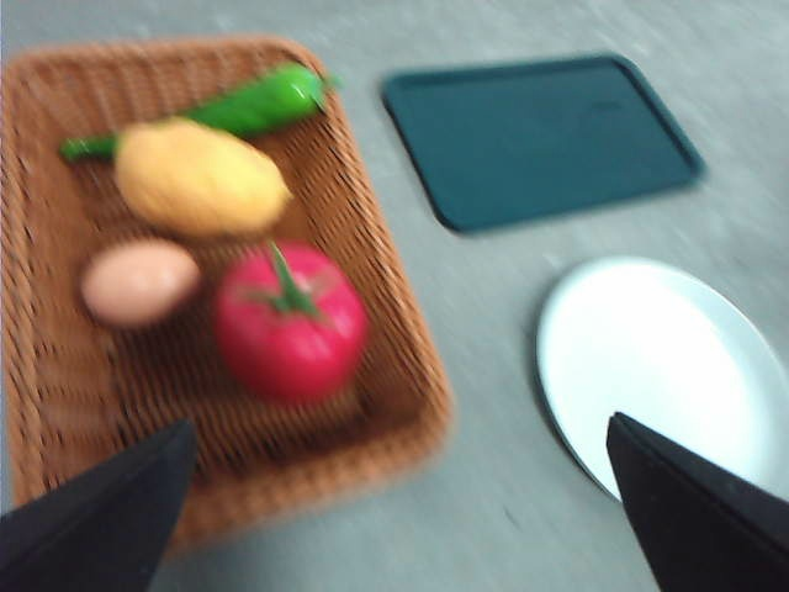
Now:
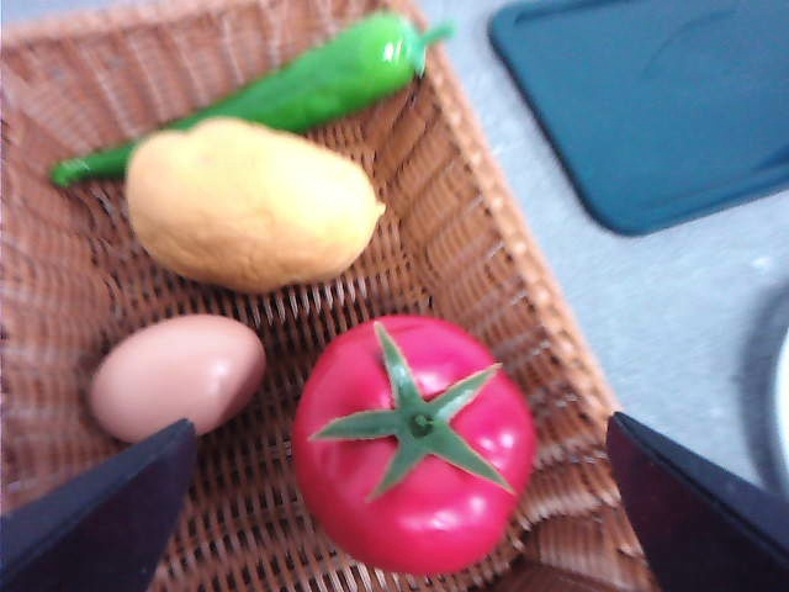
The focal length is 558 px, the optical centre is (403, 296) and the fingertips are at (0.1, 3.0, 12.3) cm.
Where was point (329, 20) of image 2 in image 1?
[262, 67]
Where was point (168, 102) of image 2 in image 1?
[146, 113]
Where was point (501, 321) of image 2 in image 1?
[359, 267]
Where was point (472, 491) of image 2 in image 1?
[321, 336]
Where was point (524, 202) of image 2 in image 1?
[395, 208]
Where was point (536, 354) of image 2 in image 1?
[378, 285]
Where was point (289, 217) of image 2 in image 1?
[225, 187]
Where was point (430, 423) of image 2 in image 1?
[298, 297]
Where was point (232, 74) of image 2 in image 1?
[193, 97]
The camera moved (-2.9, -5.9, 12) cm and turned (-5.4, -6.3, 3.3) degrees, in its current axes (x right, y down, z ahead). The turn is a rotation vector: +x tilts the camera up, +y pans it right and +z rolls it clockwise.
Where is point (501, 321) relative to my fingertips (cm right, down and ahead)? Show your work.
Same point in image 1: (359, 267)
Lens distortion: small
With the camera's turn undone = (359, 267) rotated by (5.4, 6.3, -3.3) degrees = (417, 215)
Disparity in y = 215 - 321 = -106 px
Pixels from centre = 215 - 296 = -81 px
Depth = (focal length * move down - pixels from centre * move ahead) / disparity = (558 * (-5.9) - (-81) * 12) / (-106) = (-3292.2 - (-972)) / (-106) = -2320.2 / (-106) = 21.9 cm
Right of the camera = (x - centre x) * depth / focal length = (501 - 403) * 21.9 / 558 = 3.8 cm
Down from the camera = (y - centre y) * depth / focal length = (321 - 296) * 21.9 / 558 = 1.0 cm
Offset = (right, down, depth) - fingertips = (3.8, 1.0, 21.9) - (0.1, 3.0, 12.3) = (3.7, -2.0, 9.6) cm
If I closed now, would that point be between the fingertips? no
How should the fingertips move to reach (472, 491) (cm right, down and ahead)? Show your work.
Same point in image 1: (321, 336)
Lens distortion: small
With the camera's turn undone = (321, 336) rotated by (5.4, 6.3, -3.3) degrees = (384, 286)
Disparity in y = 286 - 491 = -205 px
Pixels from centre = 286 - 296 = -10 px
Depth = (focal length * move down - pixels from centre * move ahead) / disparity = (558 * (-5.9) - (-10) * 12) / (-205) = (-3292.2 - (-120)) / (-205) = -3172.2 / (-205) = 15.5 cm
Right of the camera = (x - centre x) * depth / focal length = (472 - 403) * 15.5 / 558 = 1.9 cm
Down from the camera = (y - centre y) * depth / focal length = (491 - 296) * 15.5 / 558 = 5.4 cm
Offset = (right, down, depth) - fingertips = (1.9, 5.4, 15.5) - (0.1, 3.0, 12.3) = (1.8, 2.4, 3.2) cm
If I closed now, would that point be between the fingertips? no
